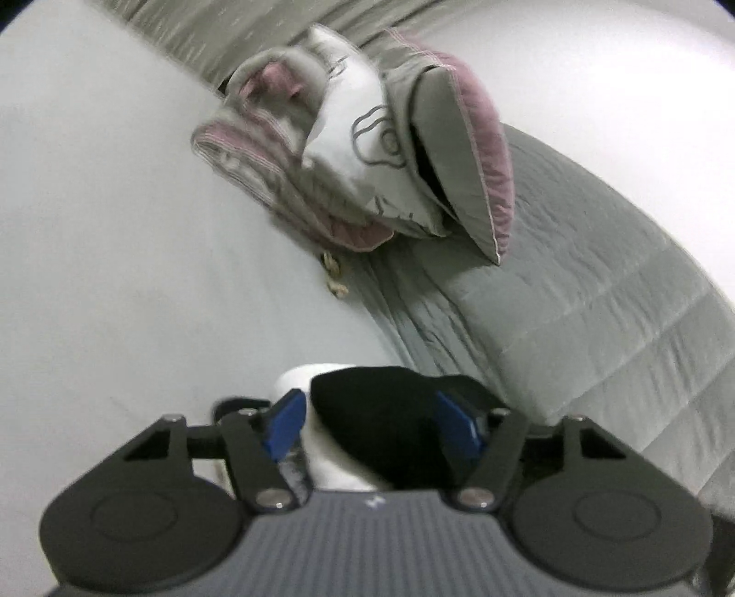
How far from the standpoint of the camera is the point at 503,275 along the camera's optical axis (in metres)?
0.64

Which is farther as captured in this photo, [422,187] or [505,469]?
[422,187]

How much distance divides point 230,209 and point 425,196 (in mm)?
391

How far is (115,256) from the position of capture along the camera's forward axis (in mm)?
225

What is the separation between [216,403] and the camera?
0.772ft

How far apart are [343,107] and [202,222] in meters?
0.33

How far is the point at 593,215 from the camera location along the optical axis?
0.64m

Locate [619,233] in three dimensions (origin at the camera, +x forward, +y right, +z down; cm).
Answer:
(59.5, 53.0, -17.8)

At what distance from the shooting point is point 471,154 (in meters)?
0.49

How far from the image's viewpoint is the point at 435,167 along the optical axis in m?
0.57

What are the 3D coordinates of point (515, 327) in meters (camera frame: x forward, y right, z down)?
(0.570, 0.246, 0.022)

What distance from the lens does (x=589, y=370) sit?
485 mm

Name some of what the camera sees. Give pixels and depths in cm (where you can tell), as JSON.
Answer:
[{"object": "black garment", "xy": [368, 441]}, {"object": "grey quilted cover", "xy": [597, 294], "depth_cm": 55.2}, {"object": "light grey bed sheet", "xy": [115, 276], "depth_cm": 21.4}]

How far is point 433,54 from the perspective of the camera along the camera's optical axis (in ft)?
1.50

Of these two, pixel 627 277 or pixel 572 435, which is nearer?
pixel 572 435

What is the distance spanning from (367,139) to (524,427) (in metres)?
0.59

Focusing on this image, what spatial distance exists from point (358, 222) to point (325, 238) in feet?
0.25

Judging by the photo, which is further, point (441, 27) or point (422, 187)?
point (441, 27)
